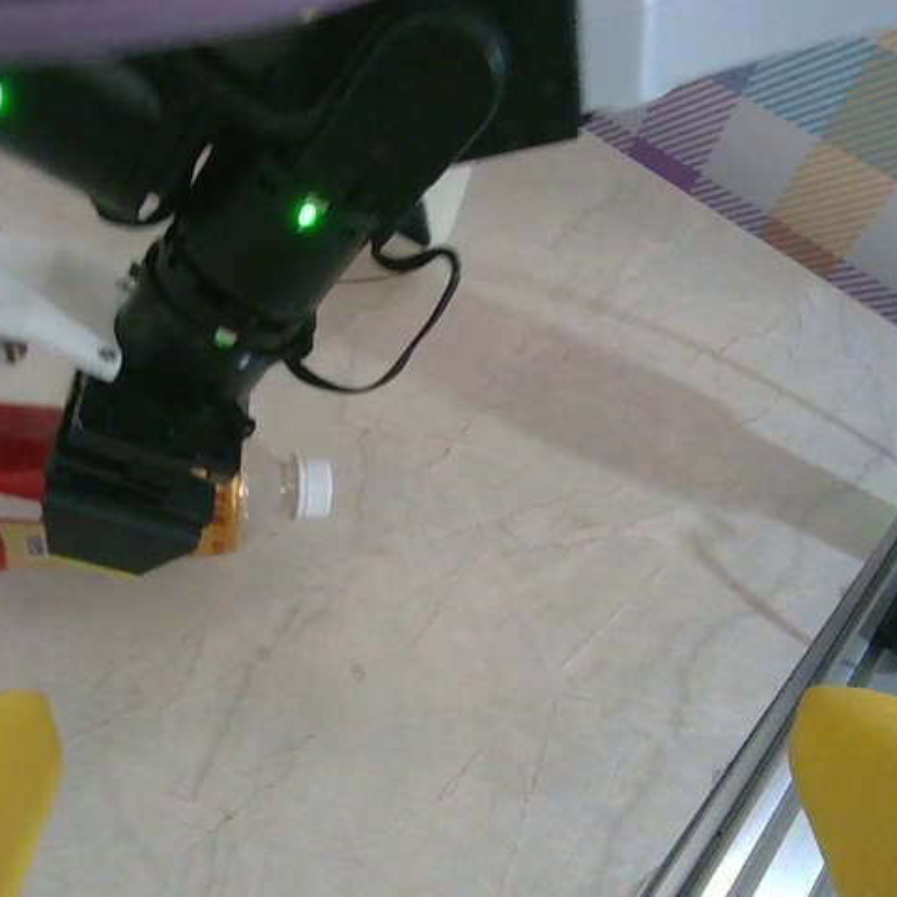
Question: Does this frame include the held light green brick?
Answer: No

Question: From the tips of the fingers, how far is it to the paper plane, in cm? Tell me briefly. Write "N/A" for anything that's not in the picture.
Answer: N/A

